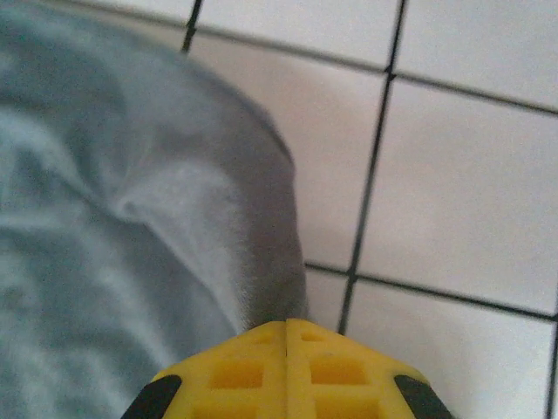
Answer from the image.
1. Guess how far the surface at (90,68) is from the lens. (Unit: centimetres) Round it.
About 16 cm.
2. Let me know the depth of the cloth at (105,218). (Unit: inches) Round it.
The cloth at (105,218) sits about 6 in away.
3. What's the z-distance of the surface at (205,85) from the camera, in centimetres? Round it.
That's 15 cm.
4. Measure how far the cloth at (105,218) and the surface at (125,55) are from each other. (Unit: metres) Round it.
Roughly 0.07 m in a straight line.
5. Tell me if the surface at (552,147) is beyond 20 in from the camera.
no
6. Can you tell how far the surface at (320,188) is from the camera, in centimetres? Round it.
I'd estimate 16 cm.
